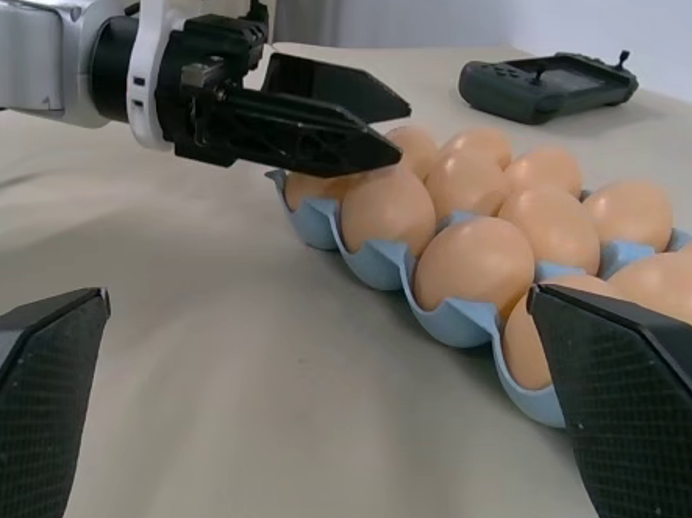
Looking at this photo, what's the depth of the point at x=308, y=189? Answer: Somewhere near 28.7 cm.
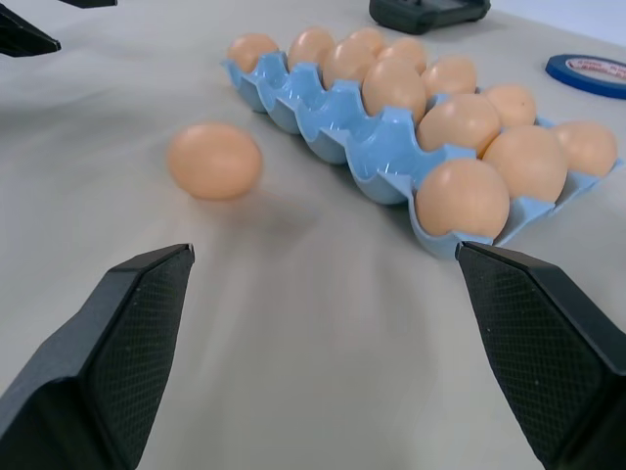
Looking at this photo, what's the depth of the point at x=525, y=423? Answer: Somewhere near 7.2 cm.
